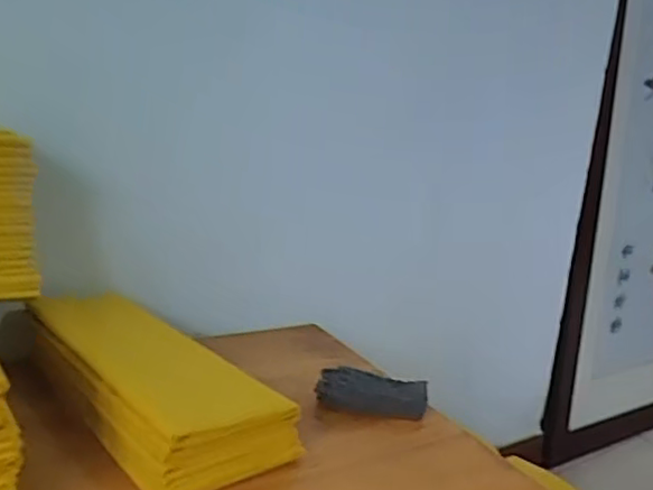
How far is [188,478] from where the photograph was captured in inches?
19.70

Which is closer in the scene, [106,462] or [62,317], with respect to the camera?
[106,462]

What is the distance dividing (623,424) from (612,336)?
232mm

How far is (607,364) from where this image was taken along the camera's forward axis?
151.0cm

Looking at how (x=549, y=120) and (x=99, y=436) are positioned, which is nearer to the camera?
(x=99, y=436)

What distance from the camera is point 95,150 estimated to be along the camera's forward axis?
2.403ft

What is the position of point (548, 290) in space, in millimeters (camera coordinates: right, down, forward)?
(431, 89, 1308)

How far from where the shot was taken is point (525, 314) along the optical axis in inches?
51.19

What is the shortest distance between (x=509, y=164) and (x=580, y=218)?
0.260 metres

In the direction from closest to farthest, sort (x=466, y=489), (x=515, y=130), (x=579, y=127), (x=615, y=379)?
(x=466, y=489) → (x=515, y=130) → (x=579, y=127) → (x=615, y=379)

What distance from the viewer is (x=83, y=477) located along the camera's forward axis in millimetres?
537

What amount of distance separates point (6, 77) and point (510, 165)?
75.4 cm

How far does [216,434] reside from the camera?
0.503 meters

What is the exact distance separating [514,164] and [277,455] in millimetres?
717

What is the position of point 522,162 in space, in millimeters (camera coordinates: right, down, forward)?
(326, -138, 1127)

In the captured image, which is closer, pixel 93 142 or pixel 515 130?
pixel 93 142

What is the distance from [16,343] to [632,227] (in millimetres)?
1235

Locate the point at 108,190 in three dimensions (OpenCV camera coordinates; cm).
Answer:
(-24.9, -6.2, 77.4)

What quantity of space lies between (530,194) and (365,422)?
27.08 inches

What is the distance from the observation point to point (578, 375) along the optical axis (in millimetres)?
1454

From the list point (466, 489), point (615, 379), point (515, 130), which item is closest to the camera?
point (466, 489)

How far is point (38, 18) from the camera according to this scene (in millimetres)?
586

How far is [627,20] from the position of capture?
127.9 centimetres
